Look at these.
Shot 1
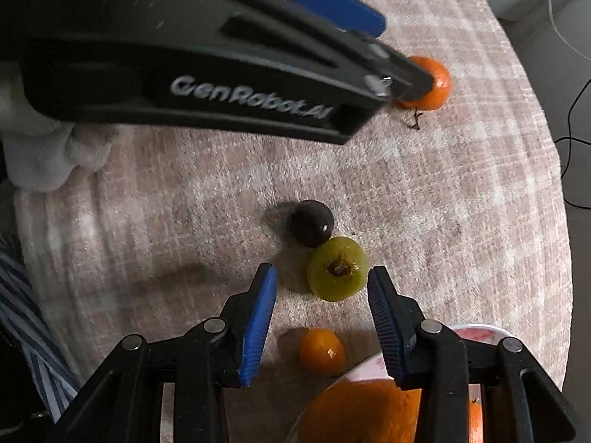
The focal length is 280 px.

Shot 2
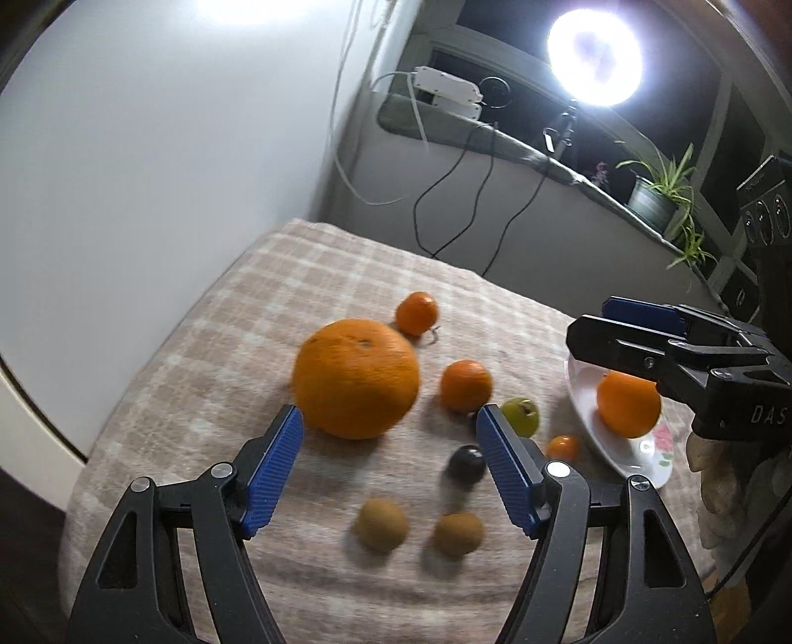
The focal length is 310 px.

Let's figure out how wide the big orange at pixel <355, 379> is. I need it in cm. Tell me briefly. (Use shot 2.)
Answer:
Probably around 7.0 cm.
